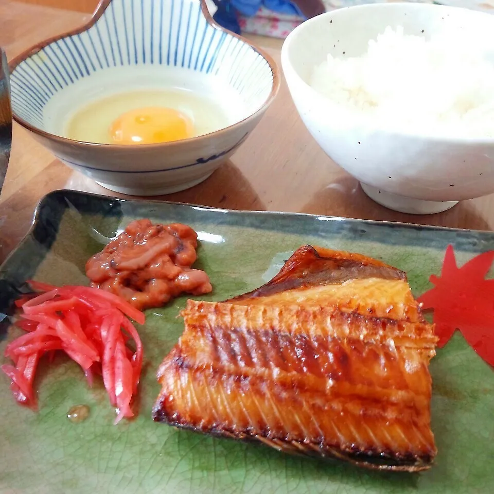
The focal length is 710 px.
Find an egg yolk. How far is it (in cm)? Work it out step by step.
Location: (151, 126)
Edge pixels: (109, 129), (193, 124)
Apparent span = √((193 - 109)² + (129 - 124)²) = 84 px
Physical span ≈ 4.1 cm
Depth = focal length × physical span / apparent span = 710 × 4.1 / 84 = 34.7 cm
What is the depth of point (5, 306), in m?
0.267
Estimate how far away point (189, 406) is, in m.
0.240
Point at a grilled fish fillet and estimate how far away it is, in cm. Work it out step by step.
Location: (309, 365)
Edge pixels: (163, 360), (426, 367)
Apparent span = √((426 - 163)² + (367 - 360)²) = 263 px
Physical span ≈ 9.0 cm
Depth = focal length × physical span / apparent span = 710 × 9.0 / 263 = 24.3 cm
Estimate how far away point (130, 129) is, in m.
0.344
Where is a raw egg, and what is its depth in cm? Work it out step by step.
Location: (150, 117)
Edge pixels: (63, 125), (237, 106)
Apparent span = √((237 - 63)² + (125 - 106)²) = 175 px
Physical span ≈ 8.7 cm
Depth = focal length × physical span / apparent span = 710 × 8.7 / 175 = 35.3 cm
